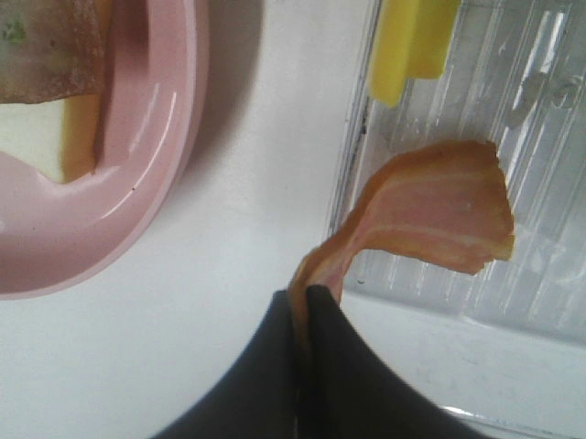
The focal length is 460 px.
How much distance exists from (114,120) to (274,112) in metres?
0.060

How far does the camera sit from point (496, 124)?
158 mm

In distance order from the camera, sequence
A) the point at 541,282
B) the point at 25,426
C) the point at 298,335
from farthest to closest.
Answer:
the point at 25,426 → the point at 541,282 → the point at 298,335

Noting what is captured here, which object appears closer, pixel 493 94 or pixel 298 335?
pixel 298 335

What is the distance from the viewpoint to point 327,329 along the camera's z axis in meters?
0.094

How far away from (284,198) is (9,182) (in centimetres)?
11.6

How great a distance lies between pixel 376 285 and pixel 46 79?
14.1 cm

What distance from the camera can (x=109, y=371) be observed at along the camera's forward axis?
9.00 inches

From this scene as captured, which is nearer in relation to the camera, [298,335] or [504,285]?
[298,335]

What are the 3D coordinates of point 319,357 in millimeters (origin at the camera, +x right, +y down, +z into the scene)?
(5, 30, 89)

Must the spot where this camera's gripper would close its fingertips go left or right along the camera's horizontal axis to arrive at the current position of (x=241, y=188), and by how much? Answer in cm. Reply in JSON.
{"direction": "left", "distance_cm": 2.1}

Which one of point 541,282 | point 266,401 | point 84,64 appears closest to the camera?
point 266,401

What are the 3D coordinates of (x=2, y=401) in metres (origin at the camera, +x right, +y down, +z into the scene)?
(-0.157, 0.107, 0.249)

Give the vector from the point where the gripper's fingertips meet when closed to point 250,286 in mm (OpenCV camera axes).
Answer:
(-19, 5, 78)

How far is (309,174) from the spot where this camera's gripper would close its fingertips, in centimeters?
7.0

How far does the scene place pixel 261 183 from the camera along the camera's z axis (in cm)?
18.1

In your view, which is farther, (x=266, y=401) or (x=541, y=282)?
(x=541, y=282)

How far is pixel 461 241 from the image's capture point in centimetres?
16.6

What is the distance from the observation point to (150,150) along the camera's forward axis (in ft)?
0.570

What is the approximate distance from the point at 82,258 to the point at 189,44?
0.302 feet

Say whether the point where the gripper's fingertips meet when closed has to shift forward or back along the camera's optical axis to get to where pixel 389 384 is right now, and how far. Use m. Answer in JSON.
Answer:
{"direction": "back", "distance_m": 0.046}

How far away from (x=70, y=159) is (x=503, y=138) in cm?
15.3

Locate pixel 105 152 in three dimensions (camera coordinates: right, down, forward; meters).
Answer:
(-0.073, -0.020, 0.179)

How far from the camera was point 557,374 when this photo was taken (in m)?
0.189

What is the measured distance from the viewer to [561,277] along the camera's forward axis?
174mm

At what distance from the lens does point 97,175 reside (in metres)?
0.183

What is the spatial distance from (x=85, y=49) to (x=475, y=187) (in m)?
0.136
